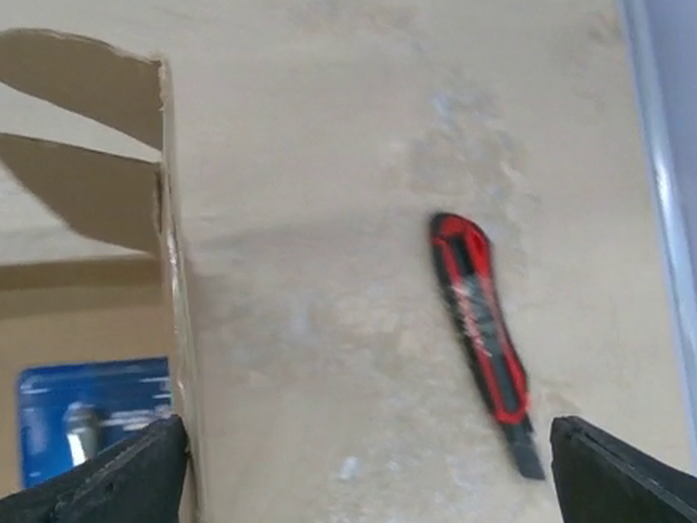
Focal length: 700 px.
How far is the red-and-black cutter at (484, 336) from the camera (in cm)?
46.8
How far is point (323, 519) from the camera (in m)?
0.441
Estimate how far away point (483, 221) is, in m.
0.488
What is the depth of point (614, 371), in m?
0.494
